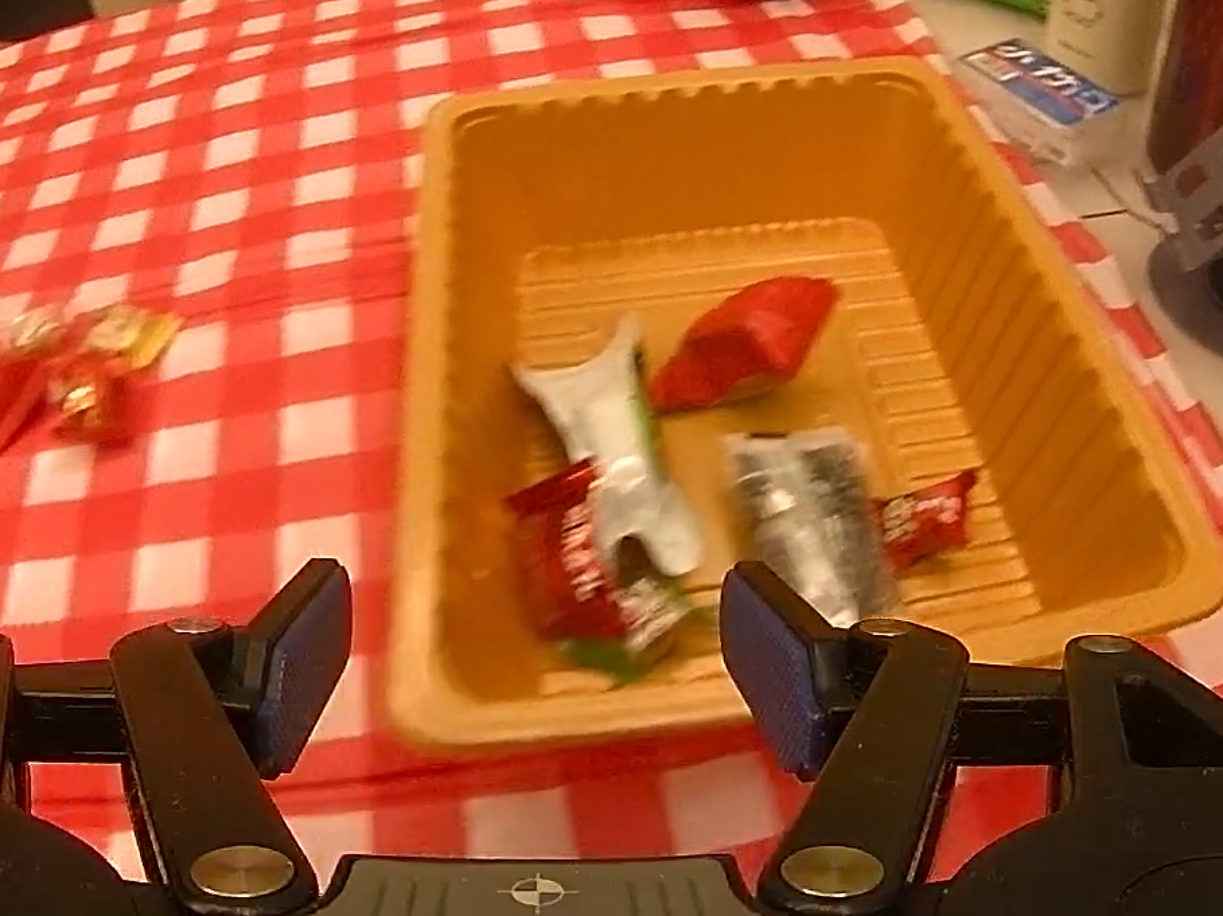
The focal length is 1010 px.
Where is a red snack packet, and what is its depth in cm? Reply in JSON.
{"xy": [758, 335], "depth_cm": 32.2}
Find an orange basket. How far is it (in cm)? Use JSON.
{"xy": [572, 207], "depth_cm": 41.7}
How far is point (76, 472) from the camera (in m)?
0.37
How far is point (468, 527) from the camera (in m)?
0.27
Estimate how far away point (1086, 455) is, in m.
0.27
